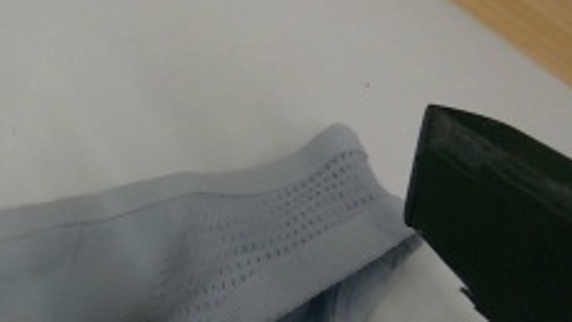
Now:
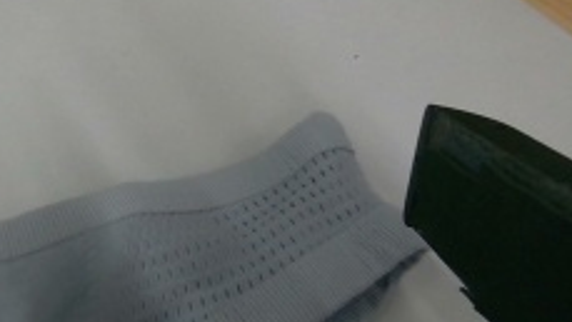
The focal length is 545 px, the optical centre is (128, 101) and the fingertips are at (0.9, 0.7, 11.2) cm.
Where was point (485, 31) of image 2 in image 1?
[478, 68]
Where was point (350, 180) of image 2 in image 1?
[364, 176]
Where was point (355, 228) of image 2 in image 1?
[369, 212]
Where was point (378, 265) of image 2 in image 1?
[388, 240]
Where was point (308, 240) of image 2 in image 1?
[331, 219]
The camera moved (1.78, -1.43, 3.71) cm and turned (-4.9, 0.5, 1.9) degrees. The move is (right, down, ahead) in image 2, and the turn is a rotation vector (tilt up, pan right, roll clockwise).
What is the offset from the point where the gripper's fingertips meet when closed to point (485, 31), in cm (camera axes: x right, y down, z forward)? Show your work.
Same point in image 1: (478, 68)
Lens distortion: small
With the camera's turn undone = (478, 68) rotated by (4.9, -0.5, -1.9) degrees = (473, 10)
Parallax in y = 10 - 31 = -21 px
Pixels from centre = 10 - 101 = -91 px
Depth = (focal length · move down - pixels from centre · move ahead) / parallax = (545 · (-1.43) - (-91) · 3.71) / (-21) = (-779.35 - (-337.61)) / (-21) = -441.74 / (-21) = 21.0 cm
Right of the camera = (x - centre x) · depth / focal length = (485 - 128) · 21.0 / 545 = 13.8 cm
Down from the camera = (y - centre y) · depth / focal length = (31 - 101) · 21.0 / 545 = -2.7 cm
Offset = (right, down, depth) - fingertips = (13.8, -2.7, 21.0) - (0.9, 0.7, 11.2) = (12.9, -3.4, 9.8) cm
Between the fingers? no
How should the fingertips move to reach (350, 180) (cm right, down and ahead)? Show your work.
Same point in image 1: (364, 176)
Lens distortion: small
With the camera's turn undone = (364, 176) rotated by (4.9, -0.5, -1.9) degrees = (358, 121)
Parallax in y = 121 - 180 = -59 px
Pixels from centre = 121 - 101 = 20 px
Depth = (focal length · move down - pixels from centre · move ahead) / parallax = (545 · (-1.43) - 20 · 3.71) / (-59) = (-779.35 - 74.2) / (-59) = -853.55 / (-59) = 14.5 cm
Right of the camera = (x - centre x) · depth / focal length = (350 - 128) · 14.5 / 545 = 5.9 cm
Down from the camera = (y - centre y) · depth / focal length = (180 - 101) · 14.5 / 545 = 2.1 cm
Offset = (right, down, depth) - fingertips = (5.9, 2.1, 14.5) - (0.9, 0.7, 11.2) = (5.0, 1.4, 3.3) cm
Between the fingers? no
